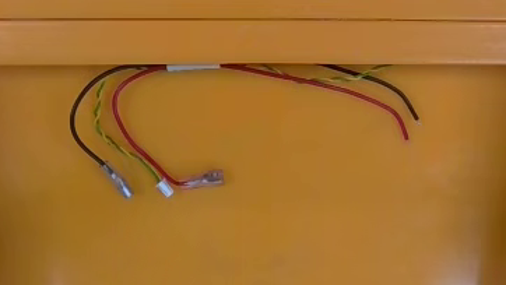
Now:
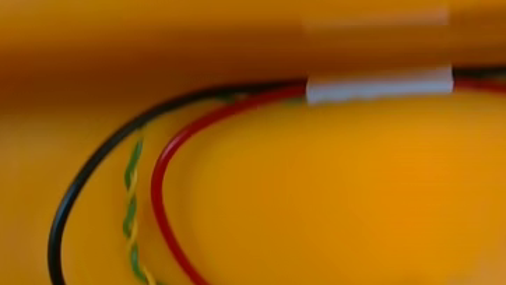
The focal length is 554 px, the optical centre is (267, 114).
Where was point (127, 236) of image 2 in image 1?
[95, 116]
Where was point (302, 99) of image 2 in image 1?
[165, 70]
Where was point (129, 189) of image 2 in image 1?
[98, 98]
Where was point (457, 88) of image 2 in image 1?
[224, 68]
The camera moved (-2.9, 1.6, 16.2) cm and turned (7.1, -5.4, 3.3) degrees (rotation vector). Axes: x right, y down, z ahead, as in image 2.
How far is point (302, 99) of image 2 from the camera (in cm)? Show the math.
Same point in image 1: (165, 70)
Lens distortion: small
With the camera's turn undone = (165, 70) rotated by (-7.1, 5.4, -3.3) degrees = (218, 143)
Disparity in x = 218 - 302 = -84 px
Pixels from centre = 218 - 267 = -49 px
Depth = (focal length × move right - pixels from centre × move ahead) / disparity = (554 × (-2.9) - (-49) × 16.2) / (-84) = (-1606.6 - (-793.8)) / (-84) = -812.8 / (-84) = 9.7 cm
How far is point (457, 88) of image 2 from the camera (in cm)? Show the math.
Same point in image 1: (224, 68)
Lens distortion: small
With the camera's turn undone = (224, 68) rotated by (-7.1, 5.4, -3.3) degrees = (276, 138)
Disparity in x = 276 - 457 = -181 px
Pixels from centre = 276 - 267 = 9 px
Depth = (focal length × move right - pixels from centre × move ahead) / disparity = (554 × (-2.9) - 9 × 16.2) / (-181) = (-1606.6 - 145.8) / (-181) = -1752.4 / (-181) = 9.7 cm
